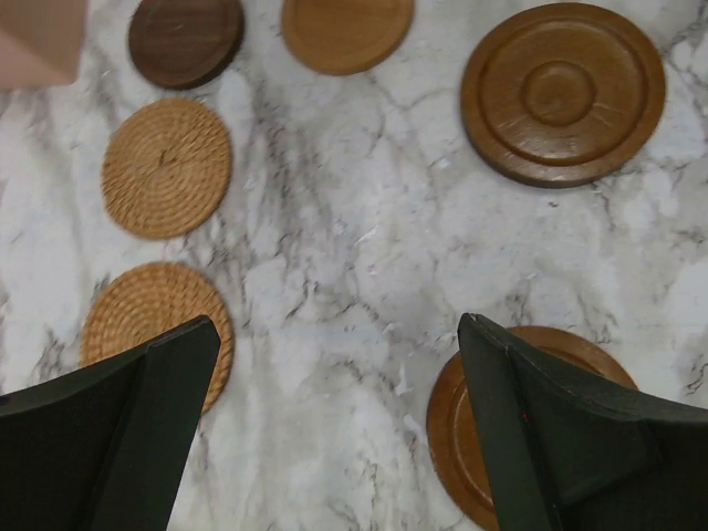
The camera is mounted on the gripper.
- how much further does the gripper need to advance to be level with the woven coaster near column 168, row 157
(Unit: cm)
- 16.4 cm
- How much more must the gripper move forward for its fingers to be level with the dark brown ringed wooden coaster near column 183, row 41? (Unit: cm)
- 23.8 cm
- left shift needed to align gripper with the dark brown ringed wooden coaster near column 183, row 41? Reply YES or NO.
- YES
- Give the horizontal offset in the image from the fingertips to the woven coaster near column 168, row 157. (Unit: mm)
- 119 mm left
